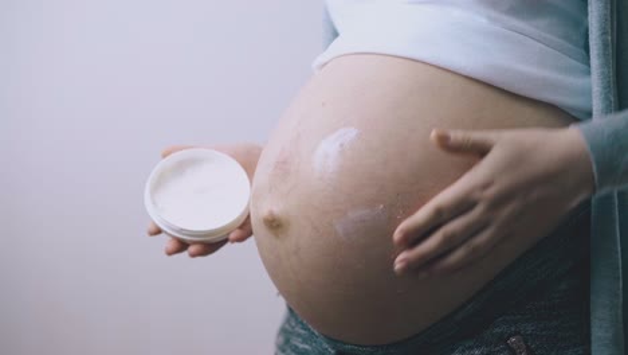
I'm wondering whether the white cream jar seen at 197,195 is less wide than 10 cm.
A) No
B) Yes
B
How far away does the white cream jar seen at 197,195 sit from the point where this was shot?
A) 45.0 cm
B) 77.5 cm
B
